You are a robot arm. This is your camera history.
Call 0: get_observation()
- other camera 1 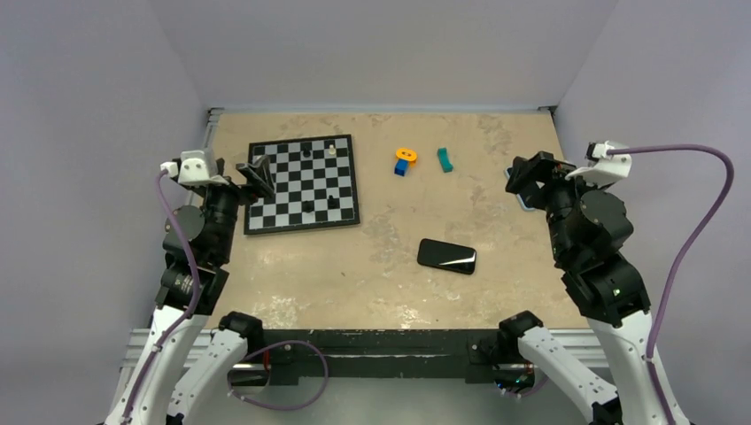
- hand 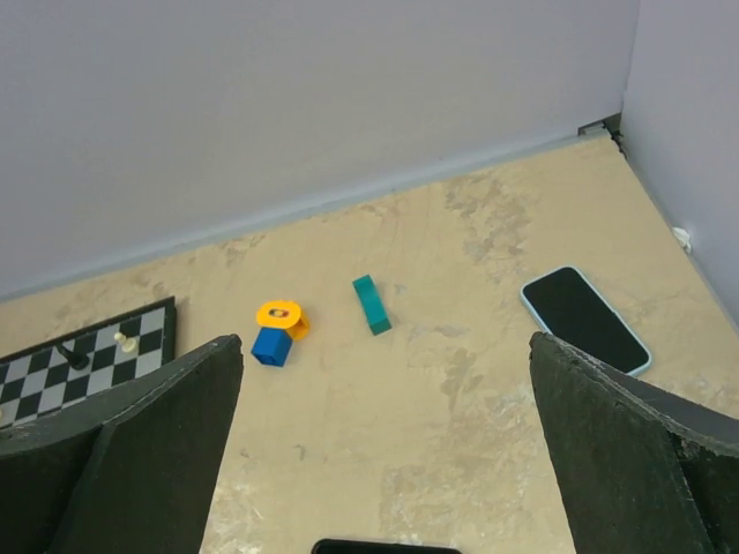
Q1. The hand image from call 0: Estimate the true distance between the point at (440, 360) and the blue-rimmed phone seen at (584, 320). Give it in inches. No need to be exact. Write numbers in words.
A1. six inches

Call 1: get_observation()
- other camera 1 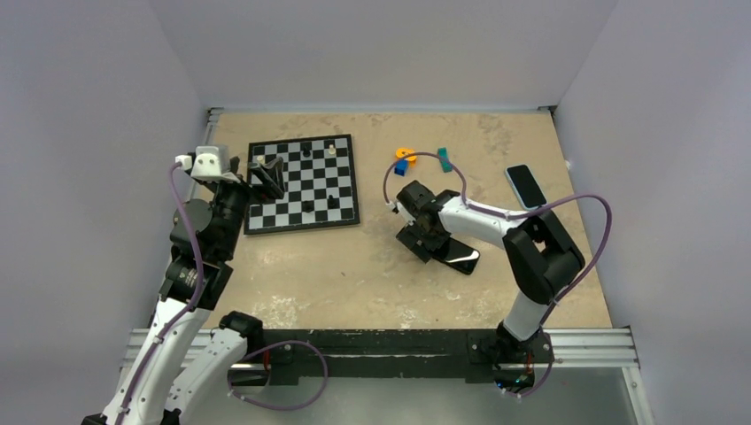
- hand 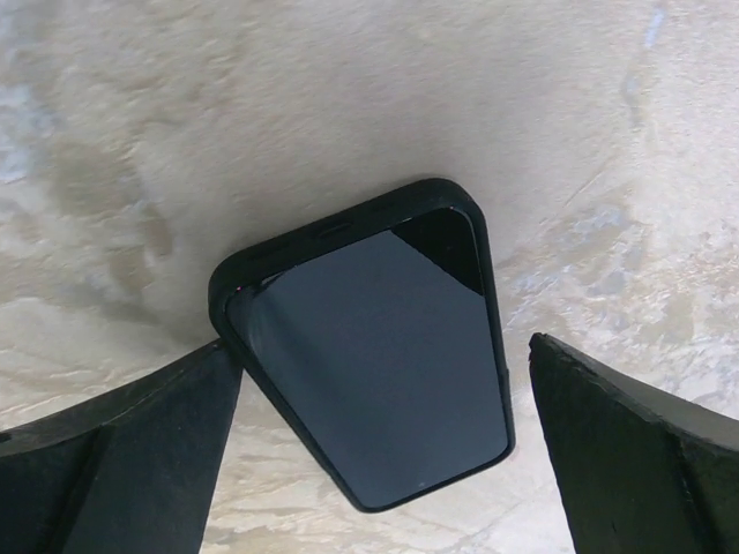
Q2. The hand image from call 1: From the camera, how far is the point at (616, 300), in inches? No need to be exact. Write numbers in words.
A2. seven inches

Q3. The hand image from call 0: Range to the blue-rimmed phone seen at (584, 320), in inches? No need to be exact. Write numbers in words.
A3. twenty-one inches

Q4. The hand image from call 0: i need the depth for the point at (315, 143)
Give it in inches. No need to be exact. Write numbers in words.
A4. twenty-eight inches

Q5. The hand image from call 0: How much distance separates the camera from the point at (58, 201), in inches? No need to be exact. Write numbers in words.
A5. thirty inches

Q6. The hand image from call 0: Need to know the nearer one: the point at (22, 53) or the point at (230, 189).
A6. the point at (22, 53)

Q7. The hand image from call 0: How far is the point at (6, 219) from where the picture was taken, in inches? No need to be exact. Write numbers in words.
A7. thirty-one inches

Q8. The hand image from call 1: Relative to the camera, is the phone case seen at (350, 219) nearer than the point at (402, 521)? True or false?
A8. true

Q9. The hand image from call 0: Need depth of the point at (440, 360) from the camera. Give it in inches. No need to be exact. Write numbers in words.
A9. twenty-three inches

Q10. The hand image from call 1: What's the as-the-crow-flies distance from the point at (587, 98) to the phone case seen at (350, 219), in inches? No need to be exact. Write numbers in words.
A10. three inches

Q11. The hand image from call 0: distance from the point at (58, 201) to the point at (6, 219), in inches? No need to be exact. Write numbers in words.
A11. four inches

